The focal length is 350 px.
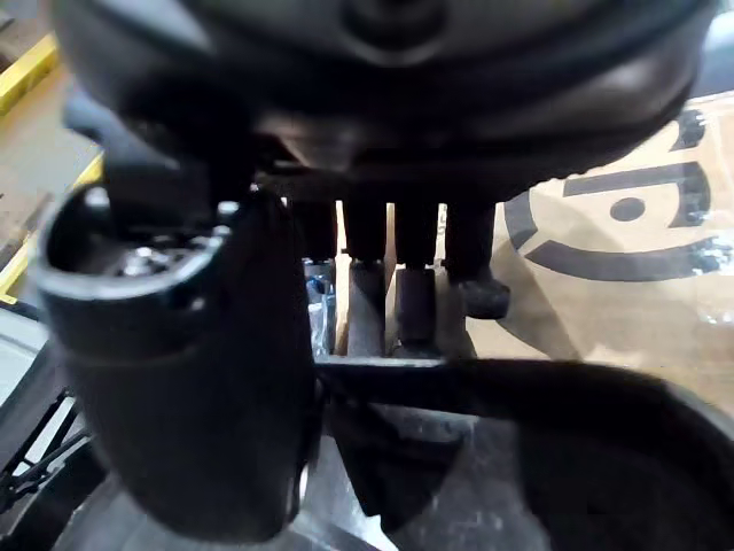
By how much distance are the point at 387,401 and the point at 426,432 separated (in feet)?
0.039

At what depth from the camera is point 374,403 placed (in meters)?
0.088

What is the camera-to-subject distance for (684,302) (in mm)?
126

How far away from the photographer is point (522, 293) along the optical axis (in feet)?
0.462

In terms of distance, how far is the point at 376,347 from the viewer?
98 mm

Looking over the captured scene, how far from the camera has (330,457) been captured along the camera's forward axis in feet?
0.309

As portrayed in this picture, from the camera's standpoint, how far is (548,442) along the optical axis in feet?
0.260

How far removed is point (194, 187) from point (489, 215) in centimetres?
7.8

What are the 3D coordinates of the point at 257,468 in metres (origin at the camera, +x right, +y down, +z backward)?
(-0.020, 0.032, -0.061)

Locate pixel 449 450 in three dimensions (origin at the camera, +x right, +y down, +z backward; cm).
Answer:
(1.8, 3.9, -8.2)

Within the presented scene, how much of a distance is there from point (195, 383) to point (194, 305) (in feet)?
0.037

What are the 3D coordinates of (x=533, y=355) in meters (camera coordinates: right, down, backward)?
(0.060, 0.027, -0.132)

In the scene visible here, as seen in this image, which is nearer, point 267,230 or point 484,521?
point 267,230

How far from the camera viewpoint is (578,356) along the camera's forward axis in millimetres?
127

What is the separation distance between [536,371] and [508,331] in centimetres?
6.4

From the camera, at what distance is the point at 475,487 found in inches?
3.14

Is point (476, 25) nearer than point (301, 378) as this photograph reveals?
Yes

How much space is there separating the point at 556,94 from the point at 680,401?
6.2 centimetres

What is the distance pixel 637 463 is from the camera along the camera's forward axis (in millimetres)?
76

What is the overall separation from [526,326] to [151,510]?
4.93 inches

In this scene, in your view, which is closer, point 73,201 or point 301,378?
point 73,201
